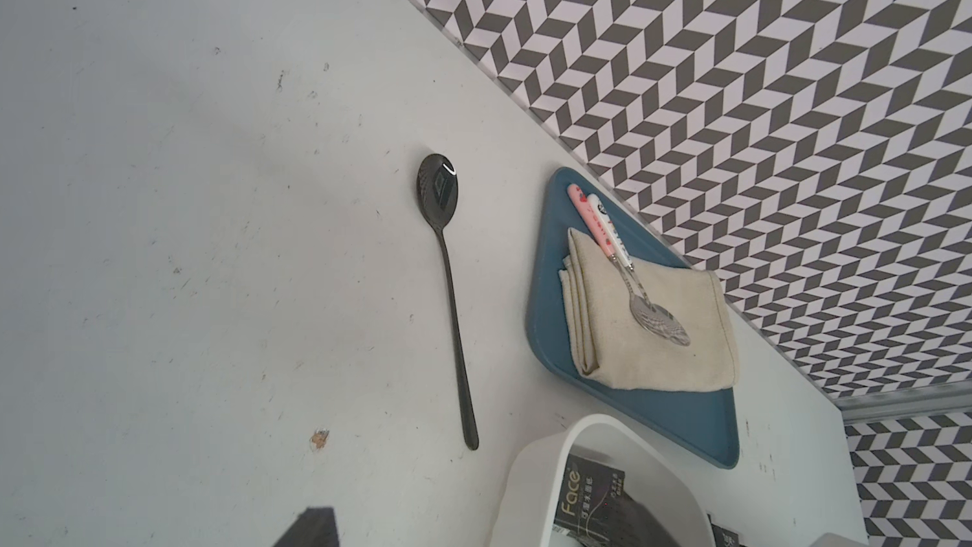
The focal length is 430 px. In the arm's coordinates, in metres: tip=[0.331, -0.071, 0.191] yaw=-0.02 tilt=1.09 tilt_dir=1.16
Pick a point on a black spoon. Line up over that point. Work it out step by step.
Black spoon: pixel (436, 175)
Where the gripper would land: (245, 509)
Error right in the image ≈ 0.098 m
Error up in the image ≈ 0.224 m
Image right, in the arm's axes = (cos(yaw), sin(yaw)) = (cos(-0.02), sin(-0.02)) = (1.000, -0.020)
Image up, in the arm's axes = (-sin(yaw), cos(yaw)) = (0.020, 1.000)
Move = error right * image right + error up * image up = 0.098 * (1.000, -0.020) + 0.224 * (0.020, 1.000) = (0.102, 0.222) m
New position = tip + move = (0.331, -0.071) + (0.102, 0.222) = (0.433, 0.151) m
Length of the move = sqrt(0.102^2 + 0.222^2) = 0.244 m
Lined up already (within 0.02 m)? 0.244 >= 0.02, so no
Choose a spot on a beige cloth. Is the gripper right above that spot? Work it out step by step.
Beige cloth: pixel (621, 357)
Where the gripper would land: (245, 509)
Error right in the image ≈ 0.297 m
Error up in the image ≈ 0.115 m
Image right, in the arm's axes = (cos(yaw), sin(yaw)) = (cos(-0.02), sin(-0.02)) = (1.000, -0.020)
Image up, in the arm's axes = (-sin(yaw), cos(yaw)) = (0.020, 1.000)
Move = error right * image right + error up * image up = 0.297 * (1.000, -0.020) + 0.115 * (0.020, 1.000) = (0.299, 0.109) m
New position = tip + move = (0.331, -0.071) + (0.299, 0.109) = (0.630, 0.038) m
Length of the move = sqrt(0.299^2 + 0.109^2) = 0.318 m
Lined up (within 0.02 m)? 0.318 >= 0.02, so no
